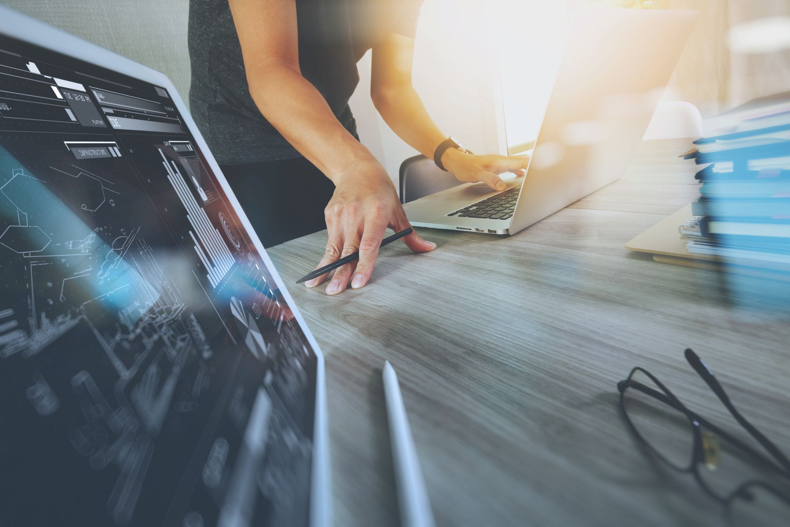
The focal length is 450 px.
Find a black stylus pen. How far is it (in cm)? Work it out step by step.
Pixel: (350, 257)
Edges: (296, 282), (411, 229)
Size in pixels = sqrt((411 - 296)^2 + (282 - 229)^2) = 127 px
Real size: about 14.0 cm
Distance from the camera = focal length * real size / size in pixels = 450 * 14.0 / 127 = 49.6 cm
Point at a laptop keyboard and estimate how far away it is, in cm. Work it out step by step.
Pixel: (491, 206)
Edges: (448, 215), (517, 198)
Size in pixels = sqrt((517 - 448)^2 + (215 - 198)^2) = 71 px
Real size: about 9.9 cm
Distance from the camera = focal length * real size / size in pixels = 450 * 9.9 / 71 = 62.7 cm
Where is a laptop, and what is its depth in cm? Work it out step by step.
Pixel: (577, 123)
Edges: (472, 229), (686, 11)
Size in pixels = sqrt((686 - 472)^2 + (229 - 11)^2) = 305 px
Real size: about 36.6 cm
Distance from the camera = focal length * real size / size in pixels = 450 * 36.6 / 305 = 54.0 cm
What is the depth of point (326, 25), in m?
0.881
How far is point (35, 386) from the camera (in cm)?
15.8
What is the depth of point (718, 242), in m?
0.368
